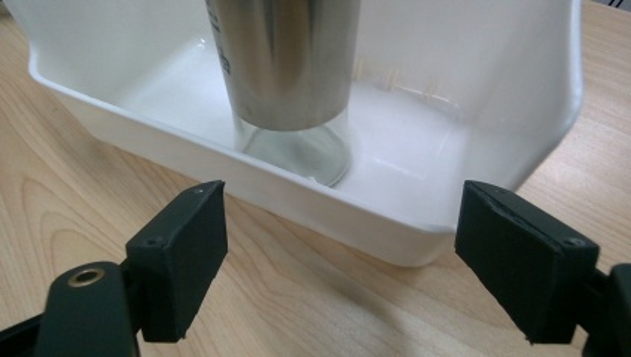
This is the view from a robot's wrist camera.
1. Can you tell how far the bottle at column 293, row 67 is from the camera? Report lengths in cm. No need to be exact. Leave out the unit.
11
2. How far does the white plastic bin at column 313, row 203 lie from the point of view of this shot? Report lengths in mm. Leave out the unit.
128
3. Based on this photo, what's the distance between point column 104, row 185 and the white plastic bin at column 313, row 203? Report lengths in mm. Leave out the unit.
127
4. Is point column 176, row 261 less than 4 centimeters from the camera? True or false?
False.
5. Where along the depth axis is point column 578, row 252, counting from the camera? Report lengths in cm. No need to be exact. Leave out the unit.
6
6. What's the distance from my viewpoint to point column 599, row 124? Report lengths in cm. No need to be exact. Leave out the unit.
21
